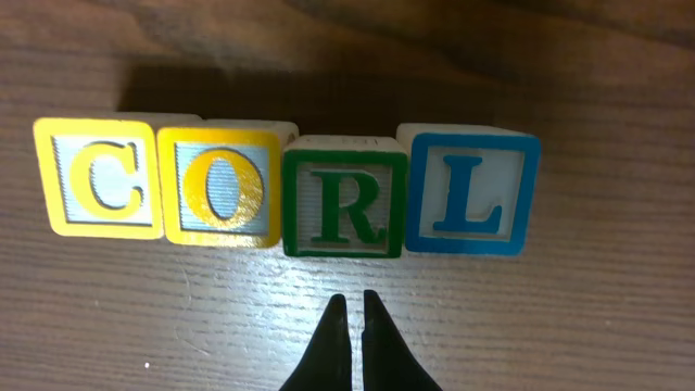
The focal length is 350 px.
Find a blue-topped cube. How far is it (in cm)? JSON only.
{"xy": [474, 162], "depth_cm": 8.2}
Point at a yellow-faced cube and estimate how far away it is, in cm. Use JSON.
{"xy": [218, 152], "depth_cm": 8.3}
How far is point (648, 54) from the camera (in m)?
0.103
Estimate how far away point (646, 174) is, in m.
0.112
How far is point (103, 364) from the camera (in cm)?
13.6
